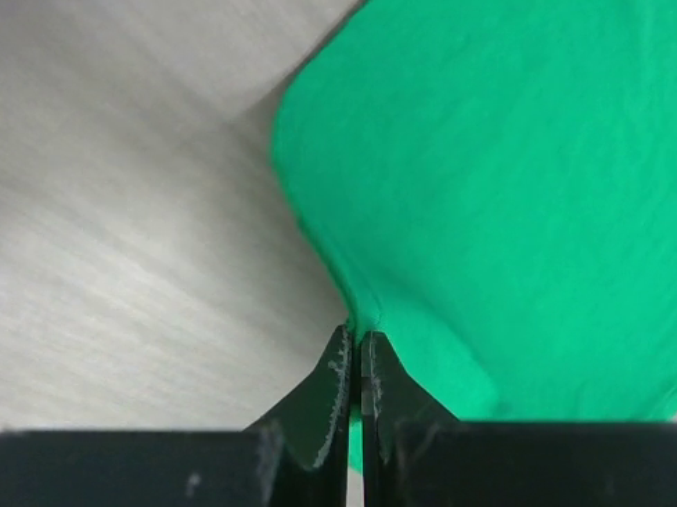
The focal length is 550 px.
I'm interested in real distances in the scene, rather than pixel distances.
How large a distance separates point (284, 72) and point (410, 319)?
0.530 ft

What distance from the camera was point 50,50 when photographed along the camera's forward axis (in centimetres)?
19.6

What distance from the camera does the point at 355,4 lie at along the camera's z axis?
9.50 inches

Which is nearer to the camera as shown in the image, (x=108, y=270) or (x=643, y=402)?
(x=108, y=270)

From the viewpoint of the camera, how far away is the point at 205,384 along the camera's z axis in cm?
27.8

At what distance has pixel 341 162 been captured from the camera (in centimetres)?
26.6

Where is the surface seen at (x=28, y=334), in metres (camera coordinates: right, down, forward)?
(-0.127, 0.033, 0.228)

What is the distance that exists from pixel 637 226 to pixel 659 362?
0.632 ft

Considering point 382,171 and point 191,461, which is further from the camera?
point 382,171

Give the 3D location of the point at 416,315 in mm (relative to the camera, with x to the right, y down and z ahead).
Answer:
(47, 38, 329)

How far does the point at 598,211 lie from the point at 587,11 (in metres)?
0.139

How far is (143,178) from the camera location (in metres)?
0.226

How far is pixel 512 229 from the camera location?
0.344 meters

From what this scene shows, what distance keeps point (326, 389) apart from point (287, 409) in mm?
10

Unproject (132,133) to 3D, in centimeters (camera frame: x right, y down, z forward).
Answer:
(-8.0, -4.7, 21.8)

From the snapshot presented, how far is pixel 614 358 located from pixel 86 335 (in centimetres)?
43.0

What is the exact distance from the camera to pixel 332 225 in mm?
277

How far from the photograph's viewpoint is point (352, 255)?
0.290 metres

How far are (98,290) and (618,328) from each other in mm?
414

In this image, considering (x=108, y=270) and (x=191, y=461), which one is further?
(x=108, y=270)

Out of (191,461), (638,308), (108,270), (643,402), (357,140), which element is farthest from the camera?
(643,402)

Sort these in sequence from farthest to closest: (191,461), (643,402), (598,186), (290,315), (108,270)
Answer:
(643,402) → (598,186) → (290,315) → (108,270) → (191,461)

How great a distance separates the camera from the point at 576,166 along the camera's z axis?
351 millimetres
